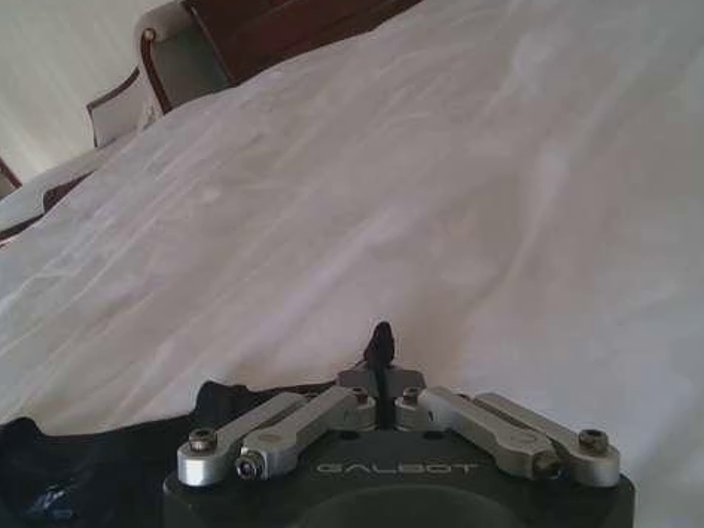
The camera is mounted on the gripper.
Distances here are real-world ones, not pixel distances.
- direct distance the point at column 23, row 214–the point at column 466, row 97: 11.0ft
- Euclidean the point at column 30, row 198–the point at column 212, row 57: 4.5ft
- depth at the point at column 23, row 214: 10.7ft
- range offset the point at column 212, row 57 behind the point at column 407, row 5: 1.6ft
- the point at column 561, row 8 camera range: 2.1ft
- point-to-point distance the point at column 127, row 179–the point at column 407, row 5: 6.4ft
- the point at column 466, row 97 depth from viewpoint: 1.8ft
